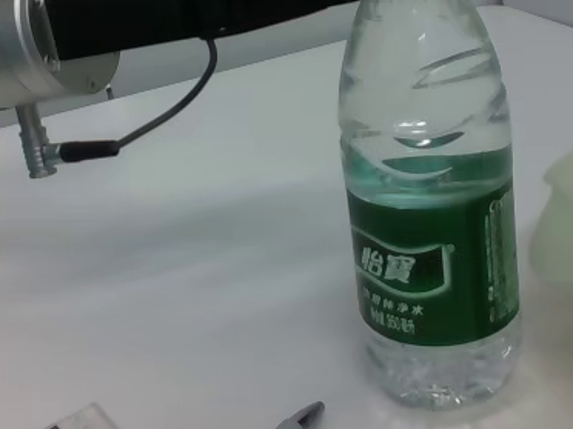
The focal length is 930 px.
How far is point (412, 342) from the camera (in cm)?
32.9
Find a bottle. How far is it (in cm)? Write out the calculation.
Position in the image: (422, 97)
Edge pixels: (342, 159), (511, 145)
Apparent size = sqrt((511 - 342)^2 + (159 - 145)^2) = 170 px
Physical size ≈ 5.7 cm
Distance = focal length * physical size / apparent size = 930 * 5.7 / 170 = 31.2 cm
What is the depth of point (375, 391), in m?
0.36
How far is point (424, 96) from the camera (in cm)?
30.1
